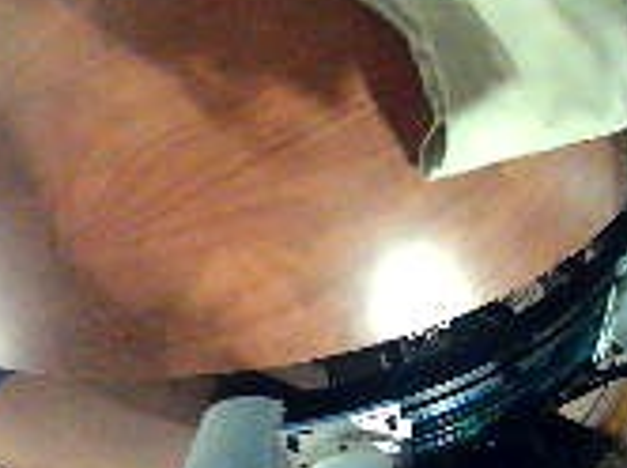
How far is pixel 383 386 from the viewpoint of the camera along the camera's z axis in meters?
0.296

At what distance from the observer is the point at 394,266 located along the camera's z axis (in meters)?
0.168

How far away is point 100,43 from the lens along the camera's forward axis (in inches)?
4.25

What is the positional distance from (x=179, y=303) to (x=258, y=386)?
1.074 m

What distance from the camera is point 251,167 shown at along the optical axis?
0.468ft

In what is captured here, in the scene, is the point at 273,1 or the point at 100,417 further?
the point at 100,417

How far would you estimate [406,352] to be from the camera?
0.328m

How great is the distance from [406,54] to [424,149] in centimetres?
5.0

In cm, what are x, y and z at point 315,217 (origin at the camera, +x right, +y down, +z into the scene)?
(0.1, -0.9, 15.5)

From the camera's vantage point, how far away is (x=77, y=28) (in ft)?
0.333

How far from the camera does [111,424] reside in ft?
3.778

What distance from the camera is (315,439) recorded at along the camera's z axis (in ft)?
0.904

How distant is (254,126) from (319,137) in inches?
1.31

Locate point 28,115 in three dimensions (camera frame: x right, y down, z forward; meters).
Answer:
(-0.185, -0.080, 0.113)

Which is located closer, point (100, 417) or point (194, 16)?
point (194, 16)

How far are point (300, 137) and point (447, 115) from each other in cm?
6.9

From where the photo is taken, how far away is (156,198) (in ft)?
0.467

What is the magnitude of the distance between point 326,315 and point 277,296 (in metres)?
0.032

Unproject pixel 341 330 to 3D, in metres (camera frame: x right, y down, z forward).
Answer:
(0.020, 0.059, 0.179)

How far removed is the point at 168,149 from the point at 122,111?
0.037 meters
